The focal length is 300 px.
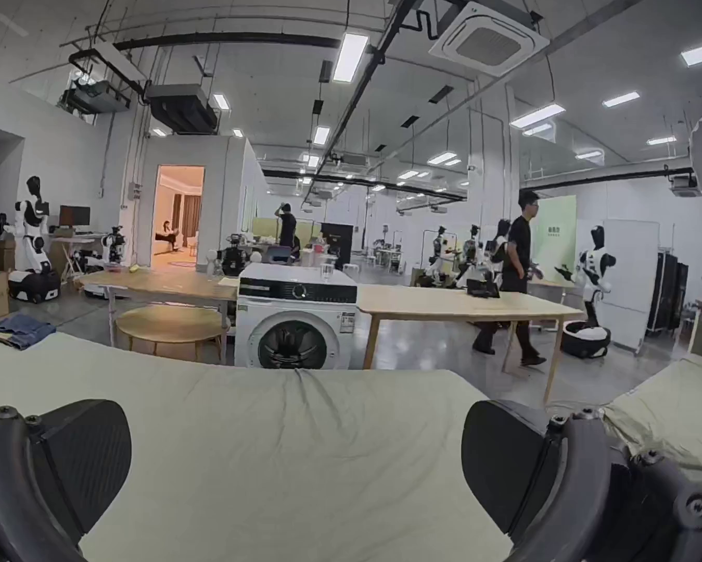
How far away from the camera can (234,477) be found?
485 mm

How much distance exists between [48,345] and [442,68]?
25.281ft

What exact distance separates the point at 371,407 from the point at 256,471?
0.419m

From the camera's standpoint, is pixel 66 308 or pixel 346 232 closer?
pixel 66 308

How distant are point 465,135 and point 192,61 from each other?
7221 millimetres

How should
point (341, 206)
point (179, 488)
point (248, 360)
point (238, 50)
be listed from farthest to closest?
point (341, 206) → point (238, 50) → point (248, 360) → point (179, 488)

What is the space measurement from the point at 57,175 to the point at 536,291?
829.7 centimetres

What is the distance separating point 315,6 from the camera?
9.422ft

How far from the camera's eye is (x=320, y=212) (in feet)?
24.913

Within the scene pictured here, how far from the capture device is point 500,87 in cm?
566.6

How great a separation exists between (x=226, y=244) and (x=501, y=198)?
6.186 metres

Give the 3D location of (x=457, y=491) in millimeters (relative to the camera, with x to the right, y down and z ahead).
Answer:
(252, 453, 524)

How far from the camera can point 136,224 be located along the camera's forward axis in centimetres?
519.4

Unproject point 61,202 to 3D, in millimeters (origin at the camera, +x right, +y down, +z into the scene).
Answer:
(-5063, -1325, 3351)

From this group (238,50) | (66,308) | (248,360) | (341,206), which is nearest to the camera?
(248,360)

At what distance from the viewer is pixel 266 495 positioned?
46.1 cm

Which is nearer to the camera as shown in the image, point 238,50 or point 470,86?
point 238,50

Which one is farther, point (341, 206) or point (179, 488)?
point (341, 206)

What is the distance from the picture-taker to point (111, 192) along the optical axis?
4.355m

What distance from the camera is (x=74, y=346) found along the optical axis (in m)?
0.762

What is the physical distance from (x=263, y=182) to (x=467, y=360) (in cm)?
670.4

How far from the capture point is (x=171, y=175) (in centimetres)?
558.3

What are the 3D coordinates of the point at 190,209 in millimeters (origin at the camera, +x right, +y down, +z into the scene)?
(-3572, -1595, 5831)
